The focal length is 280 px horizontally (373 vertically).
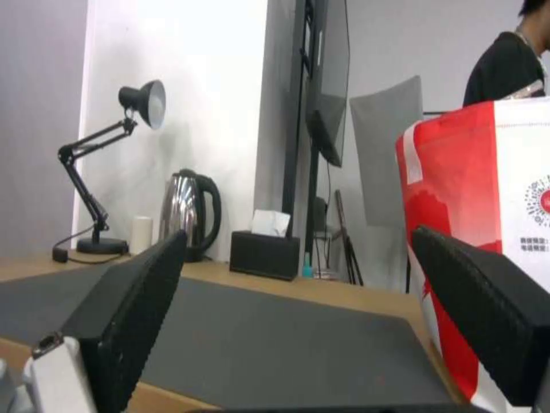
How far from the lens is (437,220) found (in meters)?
0.340

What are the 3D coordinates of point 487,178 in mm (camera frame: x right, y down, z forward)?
(224, -23, 293)

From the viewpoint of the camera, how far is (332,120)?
3.568ft

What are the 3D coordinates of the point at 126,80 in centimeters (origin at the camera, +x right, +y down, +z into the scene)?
(-60.9, -38.9, 113.3)

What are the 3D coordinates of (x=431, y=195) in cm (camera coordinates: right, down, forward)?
(19.6, -1.1, 35.0)

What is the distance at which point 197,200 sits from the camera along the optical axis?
919 millimetres

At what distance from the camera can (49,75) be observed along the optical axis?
1068mm

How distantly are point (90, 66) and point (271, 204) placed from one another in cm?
90.2

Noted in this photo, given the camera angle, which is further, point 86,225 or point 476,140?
point 86,225

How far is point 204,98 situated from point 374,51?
252.5 cm

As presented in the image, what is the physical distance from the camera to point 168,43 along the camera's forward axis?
3.529ft

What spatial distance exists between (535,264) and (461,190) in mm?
84

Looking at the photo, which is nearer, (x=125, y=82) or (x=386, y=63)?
(x=125, y=82)

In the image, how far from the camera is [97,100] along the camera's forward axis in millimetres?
1173

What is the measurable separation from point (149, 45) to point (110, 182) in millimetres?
445

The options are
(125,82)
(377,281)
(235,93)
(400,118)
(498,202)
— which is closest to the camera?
(498,202)

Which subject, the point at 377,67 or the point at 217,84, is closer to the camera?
the point at 217,84

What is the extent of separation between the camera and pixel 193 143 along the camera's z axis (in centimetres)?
103.2

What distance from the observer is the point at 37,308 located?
0.435m

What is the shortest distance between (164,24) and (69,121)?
50.2 centimetres

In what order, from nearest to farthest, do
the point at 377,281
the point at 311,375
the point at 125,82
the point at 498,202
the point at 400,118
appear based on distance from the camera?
1. the point at 498,202
2. the point at 311,375
3. the point at 125,82
4. the point at 400,118
5. the point at 377,281

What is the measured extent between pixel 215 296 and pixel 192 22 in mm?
827

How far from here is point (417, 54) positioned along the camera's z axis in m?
2.805
